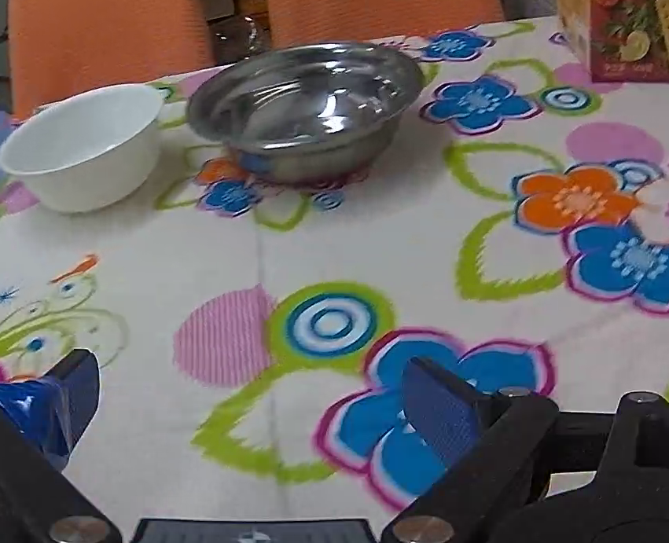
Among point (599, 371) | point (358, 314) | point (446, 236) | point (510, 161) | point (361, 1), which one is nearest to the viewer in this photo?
point (599, 371)

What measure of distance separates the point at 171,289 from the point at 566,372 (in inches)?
7.51

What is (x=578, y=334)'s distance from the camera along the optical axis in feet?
0.76

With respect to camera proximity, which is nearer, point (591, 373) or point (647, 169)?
point (591, 373)

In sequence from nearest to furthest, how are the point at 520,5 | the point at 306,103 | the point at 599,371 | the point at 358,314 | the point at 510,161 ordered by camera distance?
the point at 599,371
the point at 358,314
the point at 510,161
the point at 306,103
the point at 520,5

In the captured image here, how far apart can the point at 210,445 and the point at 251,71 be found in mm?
259

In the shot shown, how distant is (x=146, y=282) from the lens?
29.5cm

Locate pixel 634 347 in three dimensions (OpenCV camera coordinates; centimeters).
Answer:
(12.6, 3.3, 22.2)

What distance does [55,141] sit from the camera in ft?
1.24

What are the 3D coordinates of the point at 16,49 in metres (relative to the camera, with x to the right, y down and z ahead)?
(-0.531, -0.372, 0.835)

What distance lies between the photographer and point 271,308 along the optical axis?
0.887 feet

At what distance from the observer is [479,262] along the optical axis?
0.27 metres

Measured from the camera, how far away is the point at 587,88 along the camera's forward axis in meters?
0.38

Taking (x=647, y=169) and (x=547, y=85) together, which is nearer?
(x=647, y=169)

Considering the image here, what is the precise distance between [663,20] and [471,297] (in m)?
0.25

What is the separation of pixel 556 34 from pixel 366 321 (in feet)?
1.16

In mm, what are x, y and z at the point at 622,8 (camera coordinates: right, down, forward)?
(197, -167, 329)

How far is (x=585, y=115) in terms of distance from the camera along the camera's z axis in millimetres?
357

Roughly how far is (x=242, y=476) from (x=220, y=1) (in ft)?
3.50

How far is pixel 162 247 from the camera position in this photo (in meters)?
0.32

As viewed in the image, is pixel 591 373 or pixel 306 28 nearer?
pixel 591 373

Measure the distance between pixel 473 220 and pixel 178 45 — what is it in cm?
67.7

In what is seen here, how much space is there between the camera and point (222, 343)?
0.848ft
